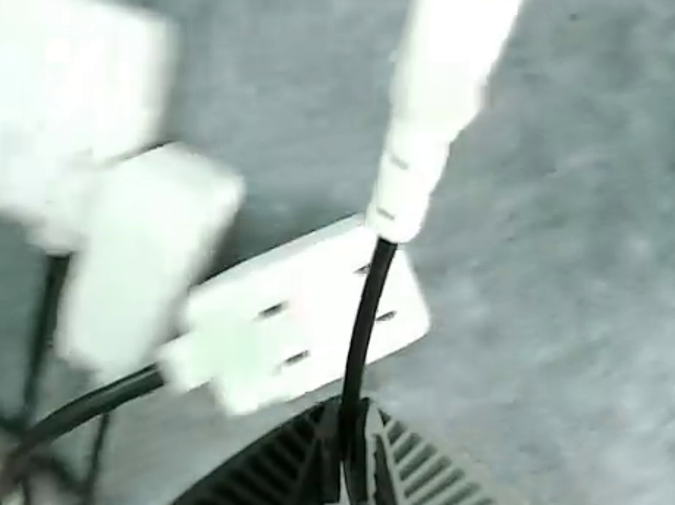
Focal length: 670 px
Input: Looking at the white plug @ (167, 202), how wide is it, in metres?
Output: 0.024 m
Input: Find the distance between the white plug @ (167, 202) and the camera.
A. 0.134 m B. 0.285 m
Output: A
Input: Find the distance between the white outlet socket @ (75, 64) and the camera.
A. 0.863 m B. 0.457 m C. 0.242 m D. 0.128 m
Output: D
